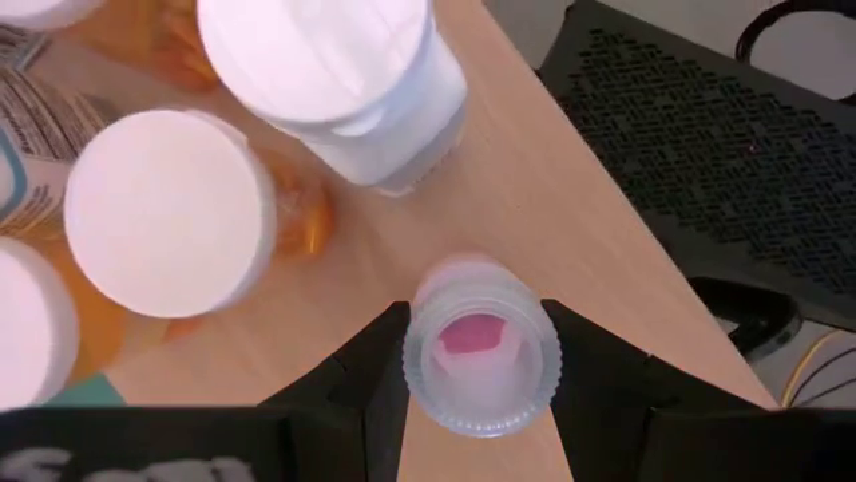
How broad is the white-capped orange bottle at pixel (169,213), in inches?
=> 1.8
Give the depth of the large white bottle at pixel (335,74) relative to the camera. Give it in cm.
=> 7.2
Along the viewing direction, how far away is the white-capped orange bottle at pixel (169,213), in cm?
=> 9.2
